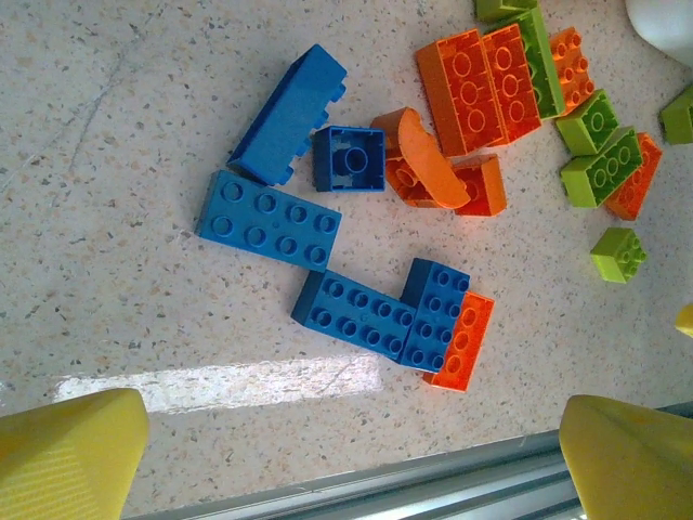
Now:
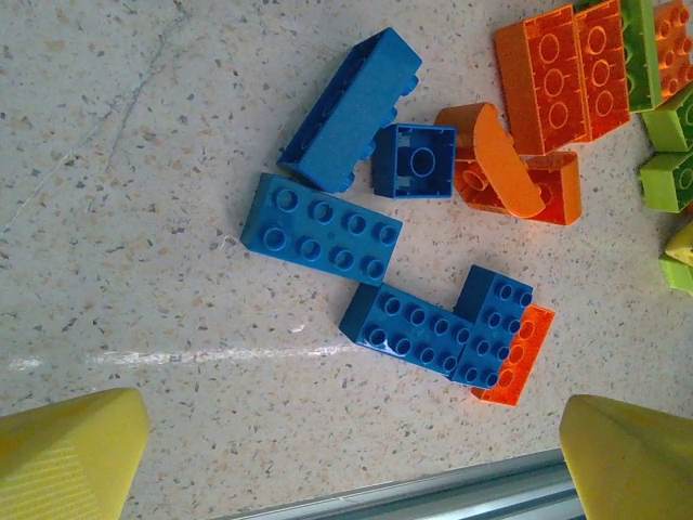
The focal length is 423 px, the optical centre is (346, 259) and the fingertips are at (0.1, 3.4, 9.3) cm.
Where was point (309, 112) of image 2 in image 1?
[253, 120]
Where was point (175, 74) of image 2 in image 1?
[132, 86]
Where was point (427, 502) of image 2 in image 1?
[396, 494]
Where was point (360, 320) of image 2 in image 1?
[308, 304]
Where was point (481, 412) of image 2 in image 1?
[435, 400]
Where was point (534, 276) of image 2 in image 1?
[474, 269]
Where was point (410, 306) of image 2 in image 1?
[355, 291]
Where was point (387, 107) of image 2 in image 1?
[318, 110]
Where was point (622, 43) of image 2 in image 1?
[525, 61]
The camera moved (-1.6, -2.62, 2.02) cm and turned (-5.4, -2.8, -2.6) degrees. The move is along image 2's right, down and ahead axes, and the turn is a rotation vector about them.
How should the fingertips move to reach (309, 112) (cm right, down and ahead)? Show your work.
Same point in image 1: (253, 120)
Lens distortion: small
Corrected for the turn = (253, 120) rotated by (5.4, 2.8, 2.6) degrees = (279, 72)
Disparity in y = 72 - 112 = -40 px
Pixels from centre = 72 - 259 = -187 px
Depth = (focal length * move down - pixels from centre * move ahead) / disparity = (423 * (-2.62) - (-187) * 2.02) / (-40) = (-1108.26 - (-377.74)) / (-40) = -730.52 / (-40) = 18.3 cm
Right of the camera = (x - centre x) * depth / focal length = (309 - 346) * 18.3 / 423 = -1.6 cm
Down from the camera = (y - centre y) * depth / focal length = (112 - 259) * 18.3 / 423 = -6.4 cm
From the fingertips = (right, down, depth) - fingertips = (-1.6, -6.4, 18.3) - (0.1, 3.4, 9.3) = (-1.7, -9.8, 9.0) cm
Would the fingertips close on that exact spot? no
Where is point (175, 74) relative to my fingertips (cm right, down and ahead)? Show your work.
Same point in image 1: (132, 86)
Lens distortion: small
Corrected for the turn = (132, 86) rotated by (5.4, 2.8, 2.6) degrees = (157, 33)
Disparity in y = 33 - 74 = -41 px
Pixels from centre = 33 - 259 = -226 px
Depth = (focal length * move down - pixels from centre * move ahead) / disparity = (423 * (-2.62) - (-226) * 2.02) / (-41) = (-1108.26 - (-456.52)) / (-41) = -651.74 / (-41) = 15.9 cm
Right of the camera = (x - centre x) * depth / focal length = (175 - 346) * 15.9 / 423 = -6.4 cm
Down from the camera = (y - centre y) * depth / focal length = (74 - 259) * 15.9 / 423 = -7.0 cm
From the fingertips = (right, down, depth) - fingertips = (-6.4, -7.0, 15.9) - (0.1, 3.4, 9.3) = (-6.5, -10.4, 6.6) cm
Would the fingertips close on that exact spot? no
